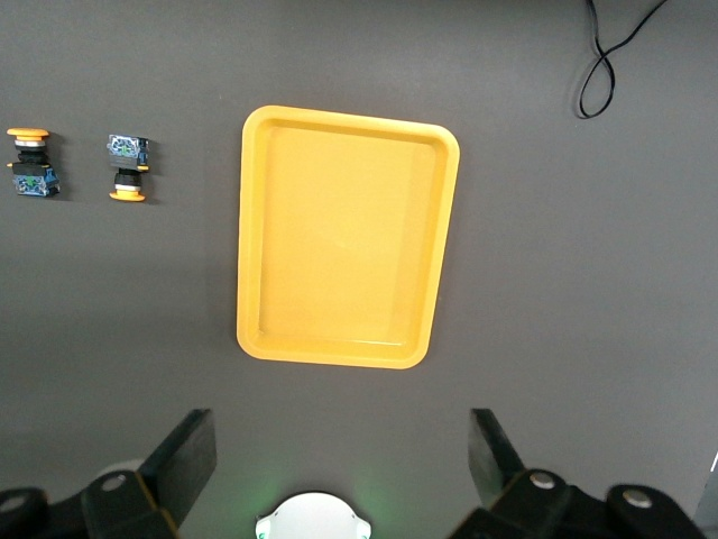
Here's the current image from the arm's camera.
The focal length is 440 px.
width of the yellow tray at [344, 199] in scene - 0.264 m.
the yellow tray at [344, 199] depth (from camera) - 0.573 m.
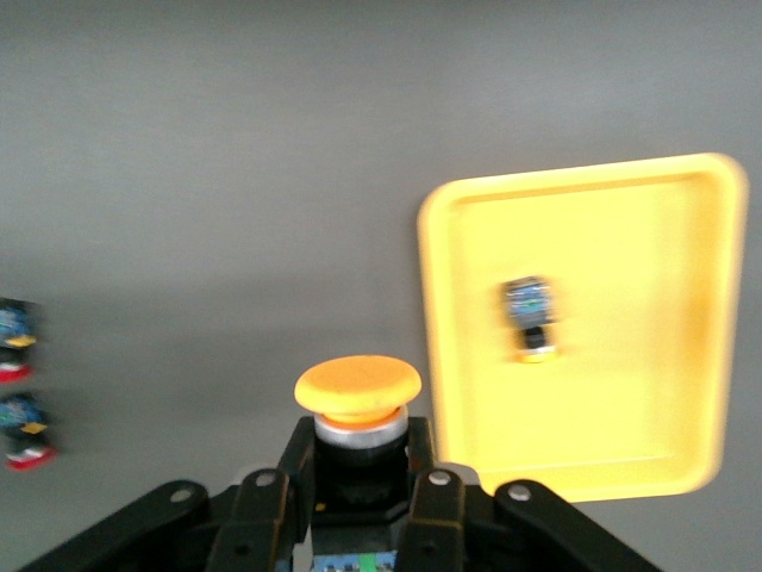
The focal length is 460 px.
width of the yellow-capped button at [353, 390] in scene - 0.038 m.
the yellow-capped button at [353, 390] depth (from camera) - 0.135 m.
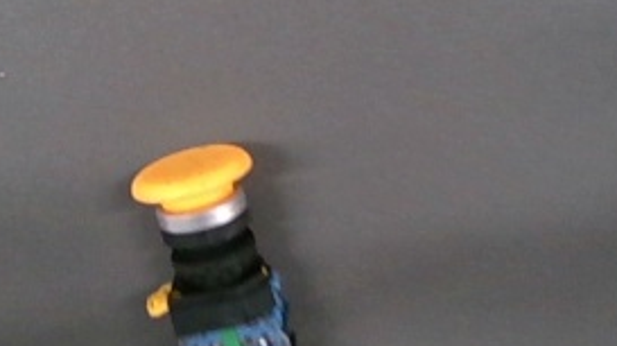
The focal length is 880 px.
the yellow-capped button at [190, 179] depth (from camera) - 0.271 m.
